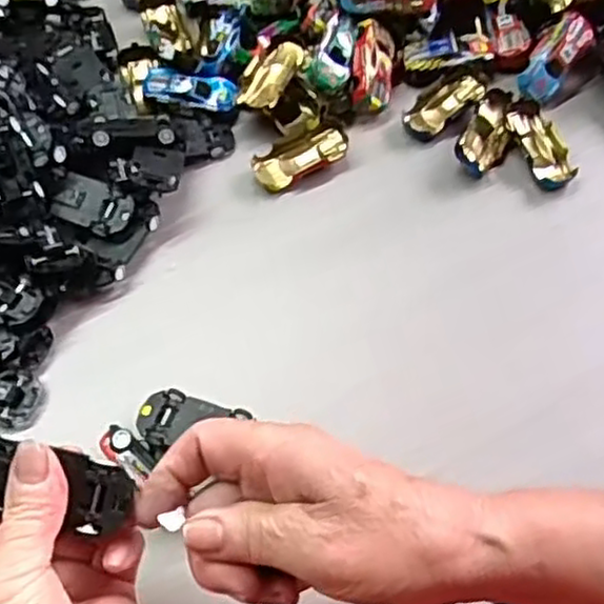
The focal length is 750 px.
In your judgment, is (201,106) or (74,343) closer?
(74,343)

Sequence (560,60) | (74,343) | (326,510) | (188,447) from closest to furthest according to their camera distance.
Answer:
(326,510) → (188,447) → (74,343) → (560,60)

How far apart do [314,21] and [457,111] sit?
0.115 m

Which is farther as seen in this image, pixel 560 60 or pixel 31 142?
pixel 560 60

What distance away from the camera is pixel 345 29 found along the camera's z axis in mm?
511

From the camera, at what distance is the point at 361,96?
0.497 meters

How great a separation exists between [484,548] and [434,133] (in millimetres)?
309

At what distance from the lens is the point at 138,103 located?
1.703 feet

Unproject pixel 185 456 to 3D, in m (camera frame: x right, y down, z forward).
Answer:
(-0.046, 0.061, 0.297)

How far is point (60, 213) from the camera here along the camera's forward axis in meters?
0.458

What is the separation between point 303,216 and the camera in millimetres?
488

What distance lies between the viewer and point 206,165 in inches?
19.80

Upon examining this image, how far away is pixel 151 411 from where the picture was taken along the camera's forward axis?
402 mm

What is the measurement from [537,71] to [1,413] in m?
0.395

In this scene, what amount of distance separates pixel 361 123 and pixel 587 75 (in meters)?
0.166

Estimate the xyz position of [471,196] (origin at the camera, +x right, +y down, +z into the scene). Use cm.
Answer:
(11.1, -6.9, 48.5)

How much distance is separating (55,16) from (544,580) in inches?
19.76

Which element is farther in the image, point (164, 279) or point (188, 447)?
point (164, 279)

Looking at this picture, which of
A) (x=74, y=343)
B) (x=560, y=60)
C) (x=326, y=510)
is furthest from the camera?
(x=560, y=60)

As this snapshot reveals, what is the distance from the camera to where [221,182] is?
1.623 ft

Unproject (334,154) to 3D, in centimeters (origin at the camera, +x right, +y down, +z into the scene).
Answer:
(2.1, -9.6, 49.2)

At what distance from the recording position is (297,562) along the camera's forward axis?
26.5 cm

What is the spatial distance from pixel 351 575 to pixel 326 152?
0.305 m
